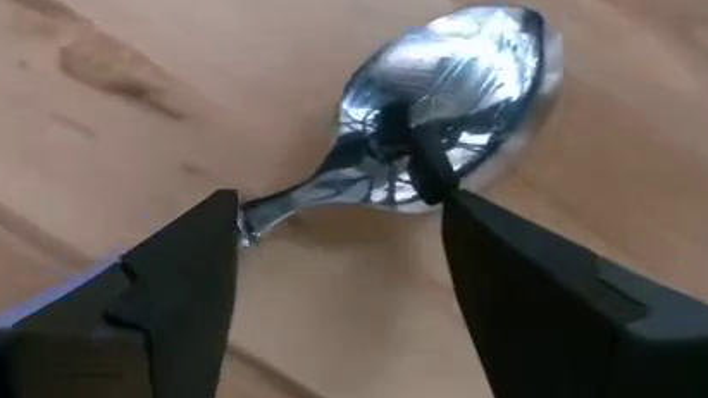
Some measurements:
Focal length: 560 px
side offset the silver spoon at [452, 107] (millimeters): 19 to the right
